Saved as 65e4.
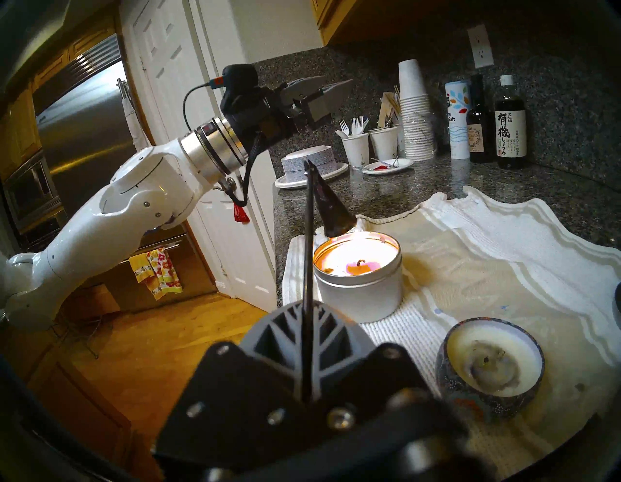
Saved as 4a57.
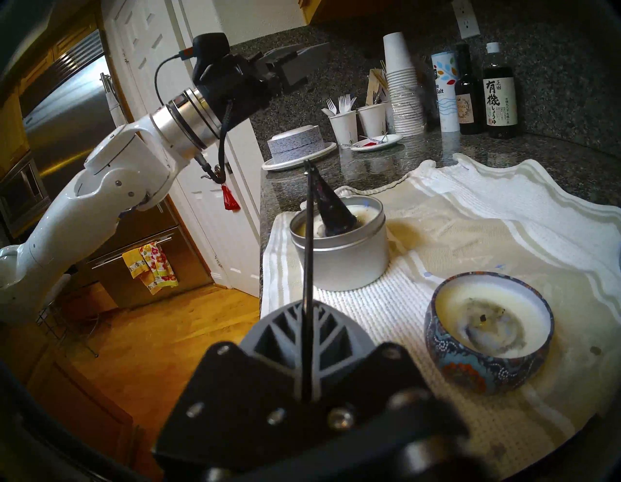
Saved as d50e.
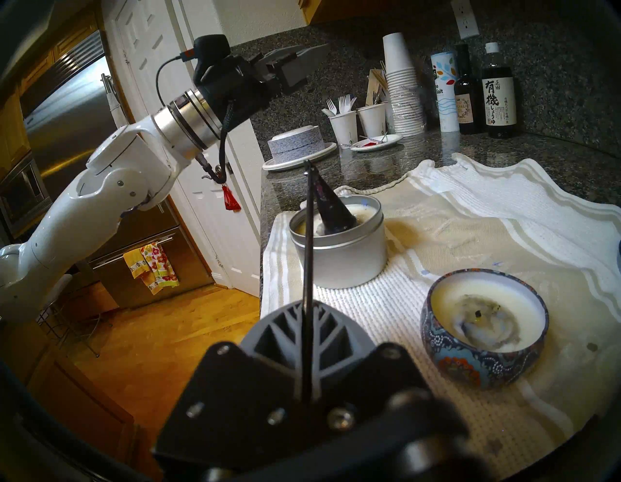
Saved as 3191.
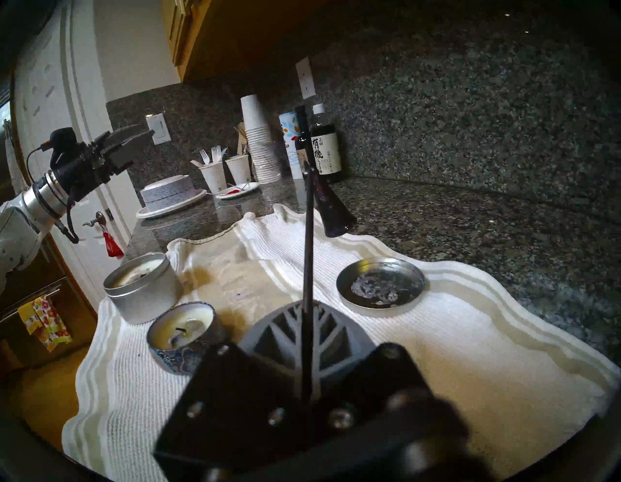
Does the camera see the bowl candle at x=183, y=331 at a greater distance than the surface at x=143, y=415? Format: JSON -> {"value": true}
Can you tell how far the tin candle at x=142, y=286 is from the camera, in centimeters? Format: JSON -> {"value_cm": 23.5}
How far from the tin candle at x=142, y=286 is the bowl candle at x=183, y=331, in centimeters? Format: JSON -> {"value_cm": 8.8}
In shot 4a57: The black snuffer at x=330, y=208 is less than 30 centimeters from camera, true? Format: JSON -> {"value": true}
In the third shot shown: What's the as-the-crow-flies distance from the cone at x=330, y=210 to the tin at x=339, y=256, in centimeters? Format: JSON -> {"value_cm": 3.5}
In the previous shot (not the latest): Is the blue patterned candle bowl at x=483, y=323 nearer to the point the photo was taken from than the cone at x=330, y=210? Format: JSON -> {"value": true}
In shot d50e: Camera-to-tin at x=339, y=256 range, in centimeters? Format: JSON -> {"value_cm": 17.6}
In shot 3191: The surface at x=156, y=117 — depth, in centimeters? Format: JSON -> {"value_cm": 83.7}
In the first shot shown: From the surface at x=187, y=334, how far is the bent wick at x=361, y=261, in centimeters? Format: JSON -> {"value_cm": 177.4}
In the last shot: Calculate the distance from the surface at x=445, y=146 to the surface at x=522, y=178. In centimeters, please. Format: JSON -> {"value_cm": 14.8}
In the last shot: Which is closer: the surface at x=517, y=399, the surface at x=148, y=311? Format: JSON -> {"value": "surface at x=517, y=399"}
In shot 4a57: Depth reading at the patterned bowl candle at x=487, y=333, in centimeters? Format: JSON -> {"value_cm": 10.2}
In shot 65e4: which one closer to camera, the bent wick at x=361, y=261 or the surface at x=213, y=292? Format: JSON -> {"value": "bent wick at x=361, y=261"}
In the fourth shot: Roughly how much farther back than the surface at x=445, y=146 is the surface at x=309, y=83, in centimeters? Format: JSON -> {"value_cm": 24.5}
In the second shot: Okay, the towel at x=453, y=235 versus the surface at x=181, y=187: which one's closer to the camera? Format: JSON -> {"value": "towel at x=453, y=235"}
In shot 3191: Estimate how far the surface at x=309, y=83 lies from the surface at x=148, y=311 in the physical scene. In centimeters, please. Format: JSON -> {"value_cm": 70.9}
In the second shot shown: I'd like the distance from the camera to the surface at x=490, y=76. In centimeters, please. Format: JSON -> {"value_cm": 39.1}
